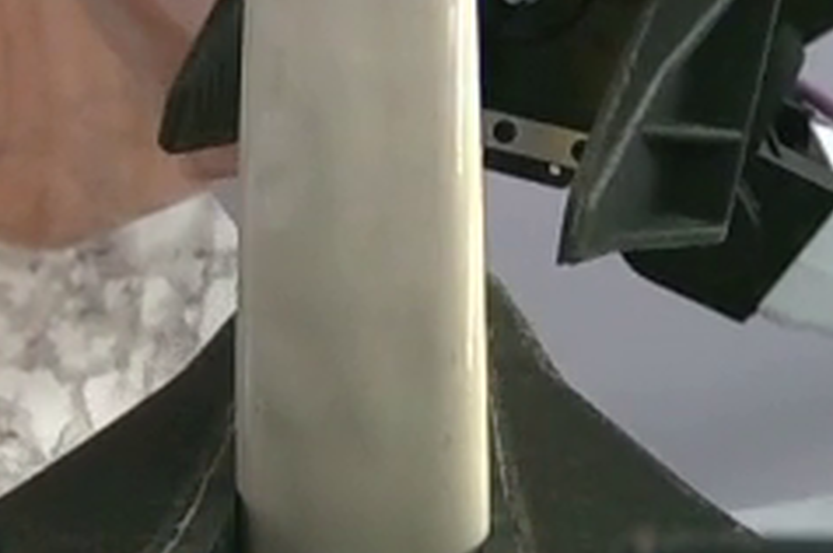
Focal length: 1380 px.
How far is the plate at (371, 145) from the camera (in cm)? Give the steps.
Real size ≈ 1.4 cm
Opposite edges: (243, 145), (477, 145)
Size in pixels = 477 - 243 = 234 px
Depth = focal length · real size / size in pixels = 1380 · 1.4 / 234 = 8.3 cm
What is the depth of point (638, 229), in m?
0.28
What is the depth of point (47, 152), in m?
0.55
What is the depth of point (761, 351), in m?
0.89
